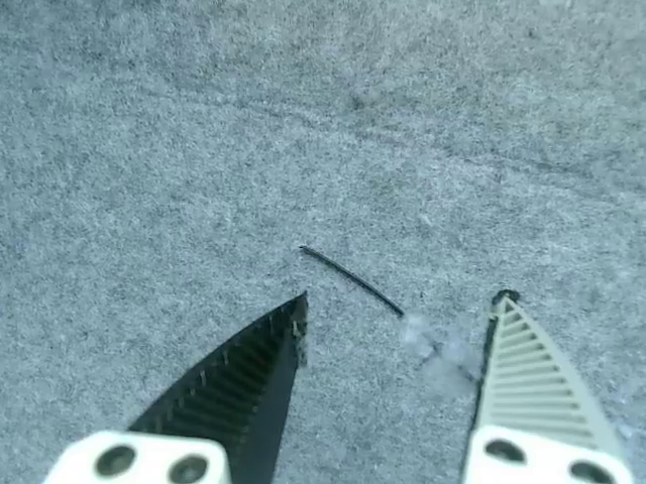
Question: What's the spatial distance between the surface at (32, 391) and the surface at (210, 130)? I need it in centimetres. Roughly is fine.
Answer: about 18 cm

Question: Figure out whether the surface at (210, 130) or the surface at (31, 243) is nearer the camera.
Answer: the surface at (210, 130)

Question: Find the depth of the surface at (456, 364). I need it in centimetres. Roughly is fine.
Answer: about 20 cm

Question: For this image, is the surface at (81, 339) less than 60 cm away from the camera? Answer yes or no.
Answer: yes

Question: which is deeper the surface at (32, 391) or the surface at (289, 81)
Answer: the surface at (32, 391)

